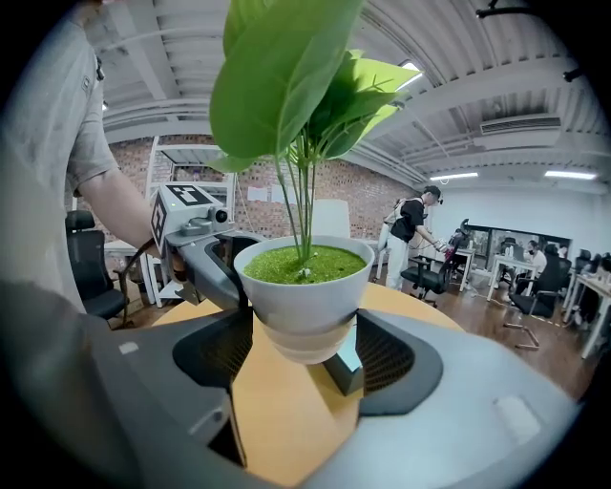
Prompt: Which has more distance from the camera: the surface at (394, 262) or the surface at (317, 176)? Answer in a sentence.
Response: The surface at (317, 176), it's more distant.

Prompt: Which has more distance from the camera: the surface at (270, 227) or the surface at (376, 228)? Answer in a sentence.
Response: The surface at (376, 228), it's more distant.

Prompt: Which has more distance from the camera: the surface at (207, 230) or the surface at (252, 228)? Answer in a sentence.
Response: The surface at (252, 228), it's more distant.

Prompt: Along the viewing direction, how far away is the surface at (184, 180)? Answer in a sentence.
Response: It's roughly 167 cm from the lens.

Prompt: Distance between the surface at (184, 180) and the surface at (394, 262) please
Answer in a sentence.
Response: I get 317 cm.

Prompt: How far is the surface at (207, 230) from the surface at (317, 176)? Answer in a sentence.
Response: My estimate is 270 cm.

